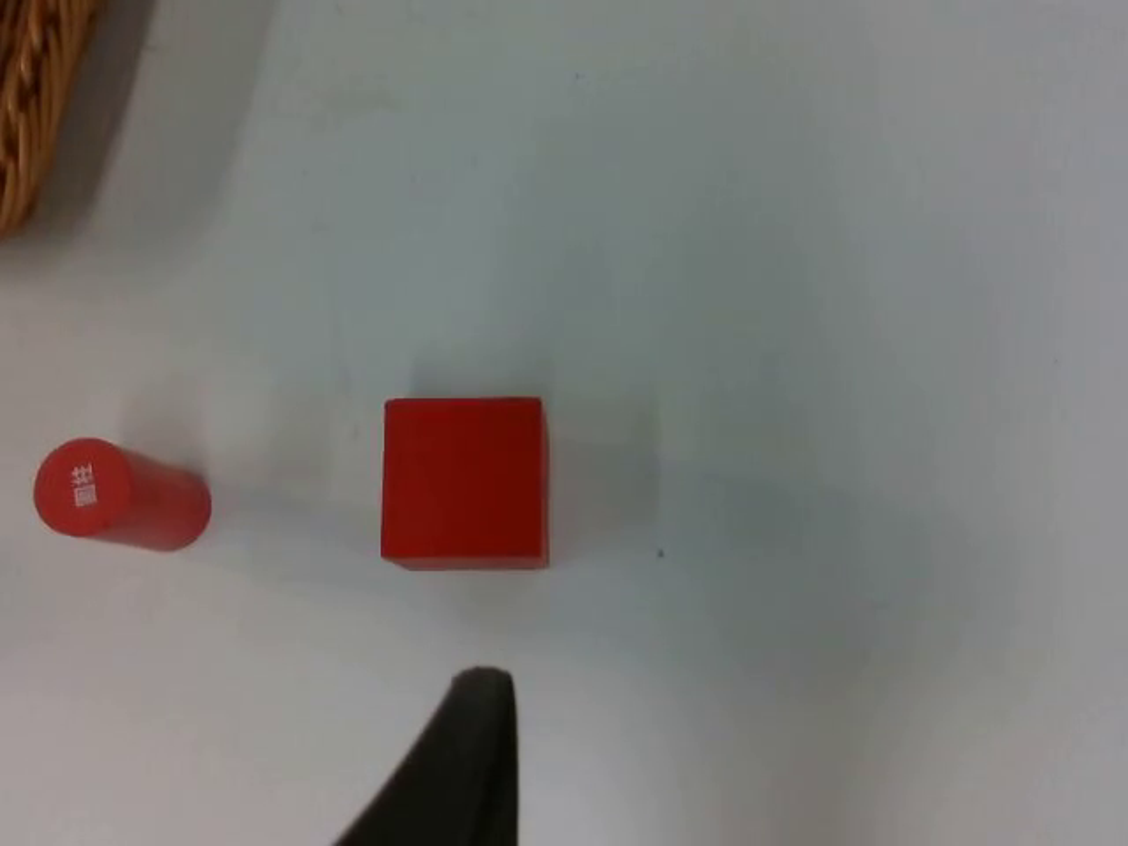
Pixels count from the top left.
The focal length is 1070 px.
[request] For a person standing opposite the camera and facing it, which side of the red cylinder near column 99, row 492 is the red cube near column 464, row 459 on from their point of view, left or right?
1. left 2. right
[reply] 1
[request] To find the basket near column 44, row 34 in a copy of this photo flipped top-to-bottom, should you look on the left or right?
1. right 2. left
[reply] 2
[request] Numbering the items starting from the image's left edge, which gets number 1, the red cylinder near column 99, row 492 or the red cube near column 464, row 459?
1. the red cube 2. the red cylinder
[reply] 2
